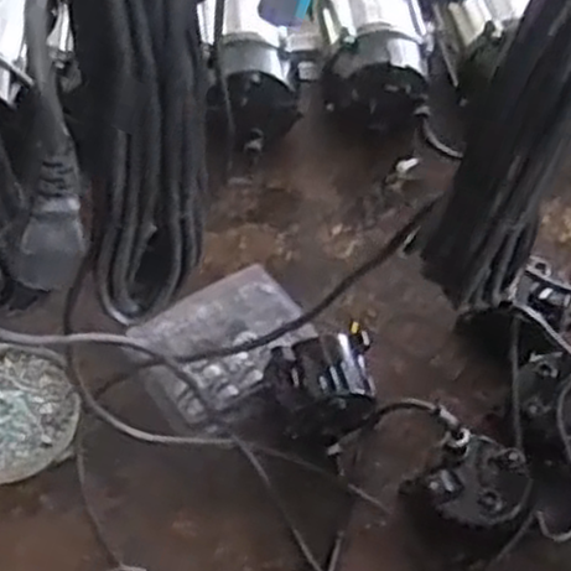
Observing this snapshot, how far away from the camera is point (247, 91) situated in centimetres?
104.8

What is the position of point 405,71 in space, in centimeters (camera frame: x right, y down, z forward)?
(13.3, -23.8, 106.1)

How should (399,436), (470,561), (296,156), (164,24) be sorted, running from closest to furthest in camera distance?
(164,24)
(470,561)
(399,436)
(296,156)

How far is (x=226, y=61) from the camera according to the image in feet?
3.49

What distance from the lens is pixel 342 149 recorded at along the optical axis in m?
1.11

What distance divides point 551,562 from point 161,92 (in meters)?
0.58

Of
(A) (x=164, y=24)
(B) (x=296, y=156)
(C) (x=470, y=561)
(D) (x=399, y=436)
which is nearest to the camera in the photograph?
(A) (x=164, y=24)

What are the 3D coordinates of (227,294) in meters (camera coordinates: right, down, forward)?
(-0.059, 0.009, 0.962)

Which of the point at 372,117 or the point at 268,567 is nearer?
the point at 268,567

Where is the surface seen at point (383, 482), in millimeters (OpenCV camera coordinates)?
(88, 177, 854)

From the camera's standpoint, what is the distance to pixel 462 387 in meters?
0.91

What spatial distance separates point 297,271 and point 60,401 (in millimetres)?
290

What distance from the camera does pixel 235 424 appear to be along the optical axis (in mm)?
859

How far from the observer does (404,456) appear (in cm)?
87.4

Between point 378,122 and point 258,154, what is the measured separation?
5.75 inches

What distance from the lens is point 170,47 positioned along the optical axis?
38.9cm

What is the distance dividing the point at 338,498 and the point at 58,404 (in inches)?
10.98

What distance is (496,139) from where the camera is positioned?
1.475 ft

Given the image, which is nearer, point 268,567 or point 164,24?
point 164,24

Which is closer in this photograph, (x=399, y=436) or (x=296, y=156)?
(x=399, y=436)

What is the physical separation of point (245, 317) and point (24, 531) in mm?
297

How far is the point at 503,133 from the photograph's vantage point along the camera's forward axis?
1.462ft

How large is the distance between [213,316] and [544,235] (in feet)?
1.28
